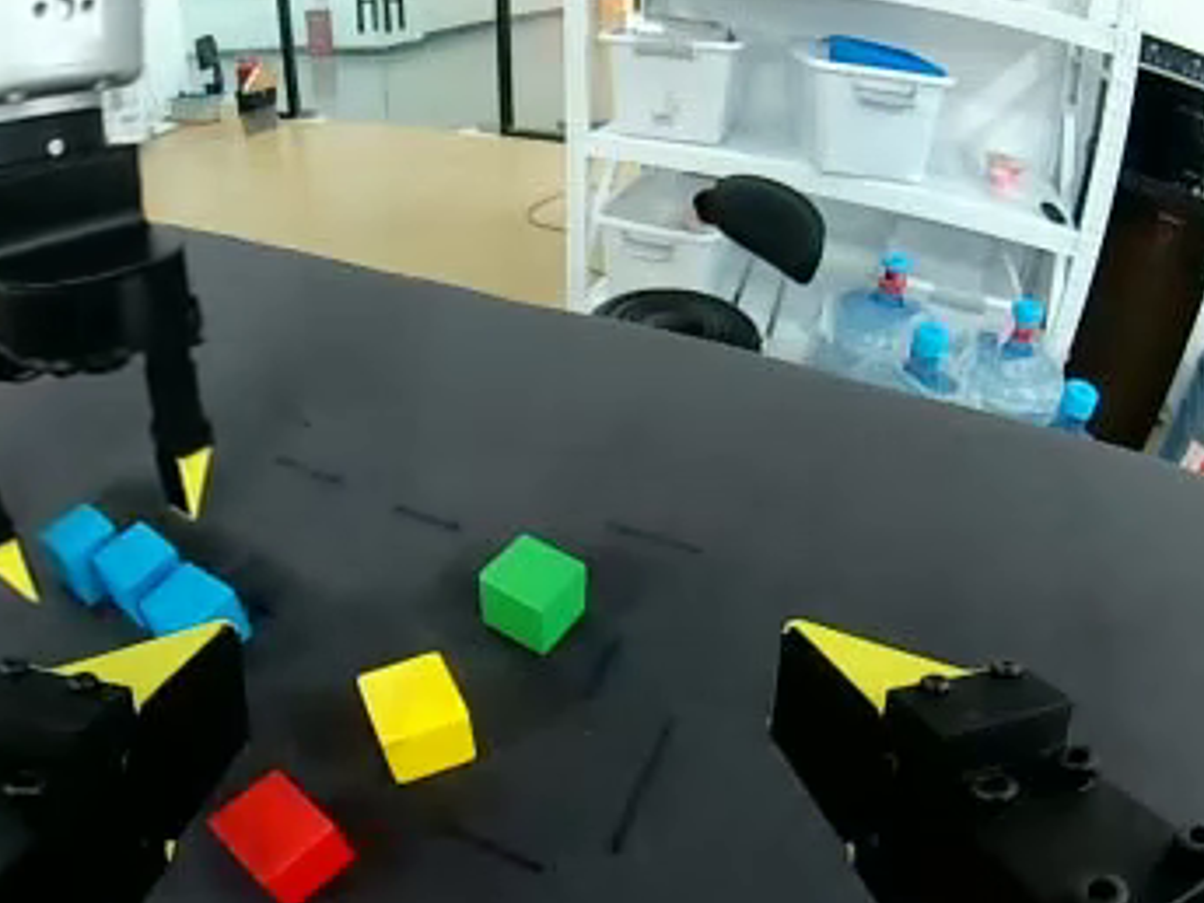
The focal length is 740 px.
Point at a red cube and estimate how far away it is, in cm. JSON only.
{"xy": [271, 827], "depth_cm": 18.1}
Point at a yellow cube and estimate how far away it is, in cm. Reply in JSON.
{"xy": [418, 712], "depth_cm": 22.0}
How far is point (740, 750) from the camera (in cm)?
23.3
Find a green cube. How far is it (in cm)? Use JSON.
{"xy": [533, 582], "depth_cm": 26.9}
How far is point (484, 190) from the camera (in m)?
2.941
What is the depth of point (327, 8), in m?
3.607
